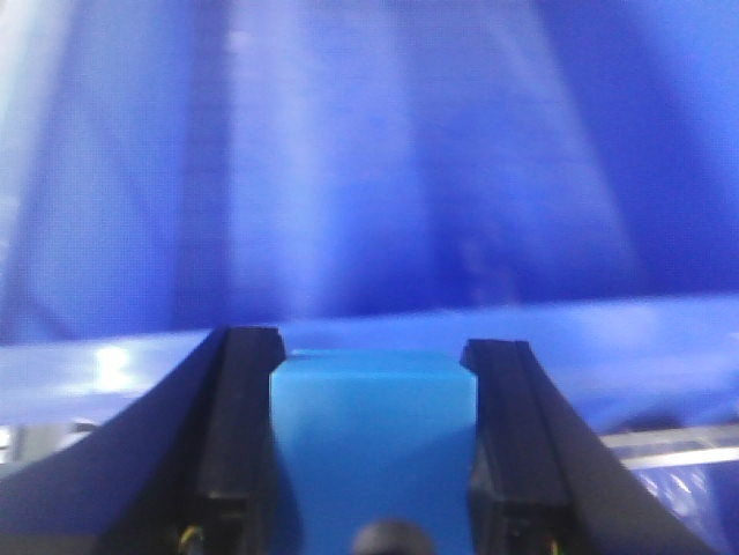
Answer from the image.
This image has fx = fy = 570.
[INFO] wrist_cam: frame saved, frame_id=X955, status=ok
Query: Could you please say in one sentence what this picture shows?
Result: A bright blue block sits between two dark gripper fingers, in front of a blurry, deep blue background.
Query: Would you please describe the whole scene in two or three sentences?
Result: Two dark gripper fingers reach in from the bottom of the view, with a light blue, block-shaped object between them. Behind them is a large, shiny blue surface with paler streaks and a lighter blue band running across below it. The background is out of focus, and a bright reflection shows on the left side of the band.
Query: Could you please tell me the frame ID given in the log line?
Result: The frame ID in the log line is X955.
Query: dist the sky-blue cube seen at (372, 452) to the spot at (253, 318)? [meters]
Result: 0.264 metres.
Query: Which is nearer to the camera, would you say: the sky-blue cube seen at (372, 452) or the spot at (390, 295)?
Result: The sky-blue cube seen at (372, 452).
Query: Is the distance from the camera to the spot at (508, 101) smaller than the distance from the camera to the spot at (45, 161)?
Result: No.
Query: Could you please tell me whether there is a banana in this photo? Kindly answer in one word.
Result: No
